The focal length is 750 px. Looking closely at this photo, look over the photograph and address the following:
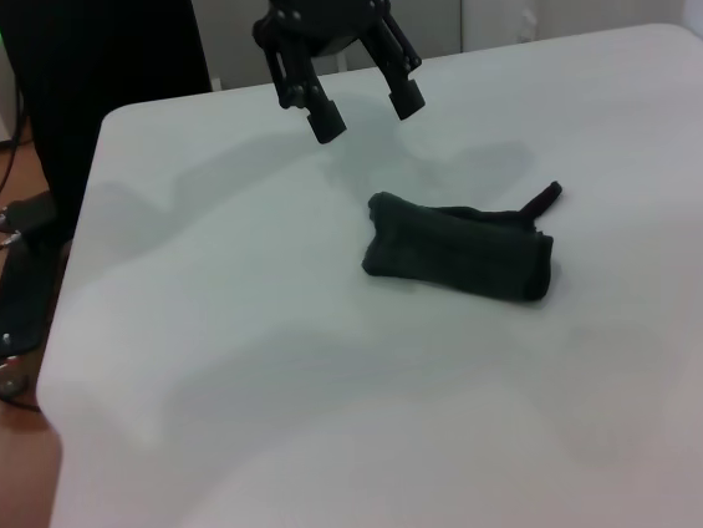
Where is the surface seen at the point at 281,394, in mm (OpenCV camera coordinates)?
(-40, 74, 432)

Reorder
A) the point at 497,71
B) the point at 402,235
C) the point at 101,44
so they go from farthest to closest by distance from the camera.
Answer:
the point at 101,44
the point at 497,71
the point at 402,235

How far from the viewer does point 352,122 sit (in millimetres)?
666

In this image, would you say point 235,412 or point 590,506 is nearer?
point 590,506

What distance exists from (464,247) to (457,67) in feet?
0.996

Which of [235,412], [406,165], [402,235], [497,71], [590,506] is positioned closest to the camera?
[590,506]

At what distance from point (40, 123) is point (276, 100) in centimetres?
103.8

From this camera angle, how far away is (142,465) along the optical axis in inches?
15.89

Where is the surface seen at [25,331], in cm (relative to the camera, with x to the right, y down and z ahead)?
(-67.1, 14.0, 156.6)

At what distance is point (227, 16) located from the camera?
2007 mm

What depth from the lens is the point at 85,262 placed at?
54.4 centimetres

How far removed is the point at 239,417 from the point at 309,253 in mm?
145

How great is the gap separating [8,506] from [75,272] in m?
1.051

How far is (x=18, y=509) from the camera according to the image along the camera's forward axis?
54.37 inches

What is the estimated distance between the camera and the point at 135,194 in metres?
0.607

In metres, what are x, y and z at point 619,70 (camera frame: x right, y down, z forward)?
(0.246, -0.178, 0.698)

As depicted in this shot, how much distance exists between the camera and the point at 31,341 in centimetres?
154.3

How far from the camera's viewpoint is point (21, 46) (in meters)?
1.450

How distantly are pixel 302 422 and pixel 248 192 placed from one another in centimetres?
23.8

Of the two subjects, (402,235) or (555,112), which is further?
(555,112)

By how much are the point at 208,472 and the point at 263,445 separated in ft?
0.103

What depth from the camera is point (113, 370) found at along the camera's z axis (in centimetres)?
45.8

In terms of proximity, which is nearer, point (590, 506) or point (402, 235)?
point (590, 506)
